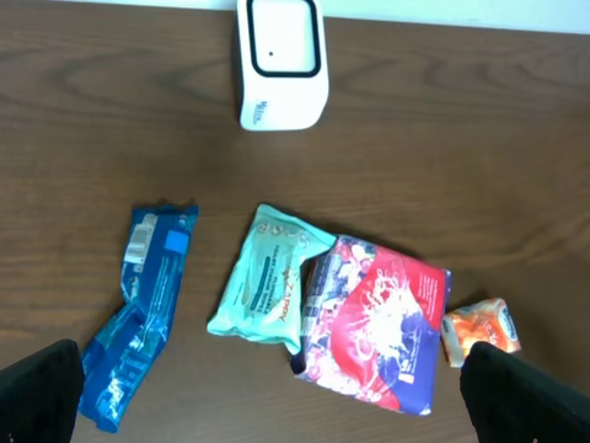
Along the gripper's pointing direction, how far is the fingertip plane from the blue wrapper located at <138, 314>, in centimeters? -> Something like 17.8 centimeters.
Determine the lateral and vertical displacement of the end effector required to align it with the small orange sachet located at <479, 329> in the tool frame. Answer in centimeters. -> It's 20.2 centimeters to the right and 18.8 centimeters down.
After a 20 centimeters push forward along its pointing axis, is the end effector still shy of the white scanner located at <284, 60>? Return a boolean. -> true
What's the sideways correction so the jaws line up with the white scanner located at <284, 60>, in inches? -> About 0.6 inches to the right, I think.
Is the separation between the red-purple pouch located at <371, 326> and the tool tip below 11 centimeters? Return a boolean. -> false
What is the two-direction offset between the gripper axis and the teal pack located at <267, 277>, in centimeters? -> Aligning the claw with the teal pack located at <267, 277> in the gripper's frame takes 0.2 centimeters to the left and 12.4 centimeters down.
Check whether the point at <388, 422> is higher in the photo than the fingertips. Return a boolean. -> False.
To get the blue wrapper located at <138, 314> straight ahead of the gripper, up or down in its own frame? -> To aim directly at the blue wrapper located at <138, 314>, the end effector must shift, in its own frame, down.
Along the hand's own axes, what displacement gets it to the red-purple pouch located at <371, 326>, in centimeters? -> The TCP reaches the red-purple pouch located at <371, 326> after a tool-frame translation of 8.4 centimeters to the right, 14.9 centimeters down and 18.6 centimeters forward.
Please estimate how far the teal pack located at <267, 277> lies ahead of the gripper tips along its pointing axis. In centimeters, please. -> 22.0 centimeters forward.
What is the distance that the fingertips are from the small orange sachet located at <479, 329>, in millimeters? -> Roughly 357 millimeters.
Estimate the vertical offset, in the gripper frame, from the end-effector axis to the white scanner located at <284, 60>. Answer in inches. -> The TCP, moving up or down in the tool frame to center on the white scanner located at <284, 60>, needs to go 1.7 inches up.
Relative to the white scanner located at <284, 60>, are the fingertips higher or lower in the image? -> In the image, the fingertips appear lower than the white scanner located at <284, 60>.
